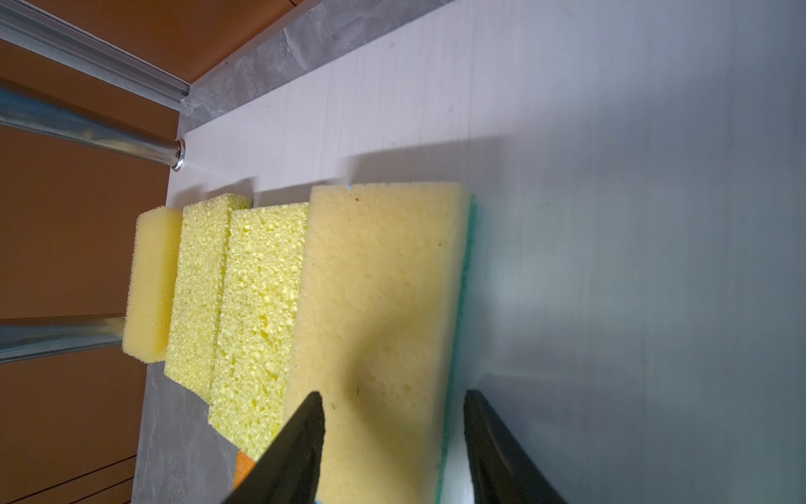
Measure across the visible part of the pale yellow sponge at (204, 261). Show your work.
Physical size ≈ 12.6 cm
Opposite edges: (179, 384), (219, 196)
Size in the image = sqrt((219 - 179)^2 + (384 - 196)^2) = 192 px
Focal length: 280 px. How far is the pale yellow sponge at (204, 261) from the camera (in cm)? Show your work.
Depth = focal length * physical size / size in the image = 280 * 12.6 / 192 = 18.4 cm
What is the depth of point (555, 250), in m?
0.087
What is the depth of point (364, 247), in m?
0.103
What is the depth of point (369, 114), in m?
0.139
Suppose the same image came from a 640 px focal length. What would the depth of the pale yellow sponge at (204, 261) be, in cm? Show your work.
Depth = focal length * physical size / size in the image = 640 * 12.6 / 192 = 42.0 cm
